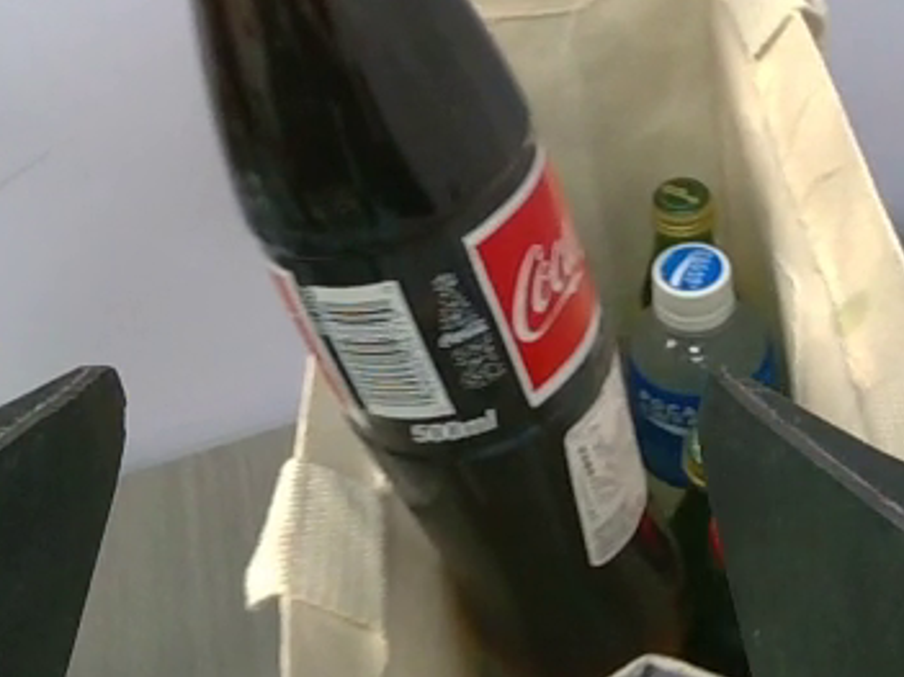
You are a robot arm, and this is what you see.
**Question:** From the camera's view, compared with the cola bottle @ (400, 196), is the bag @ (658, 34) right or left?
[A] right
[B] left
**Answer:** A

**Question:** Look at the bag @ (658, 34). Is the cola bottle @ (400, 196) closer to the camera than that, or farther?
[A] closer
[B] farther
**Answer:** A

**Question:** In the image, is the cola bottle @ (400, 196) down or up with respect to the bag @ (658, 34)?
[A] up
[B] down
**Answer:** B

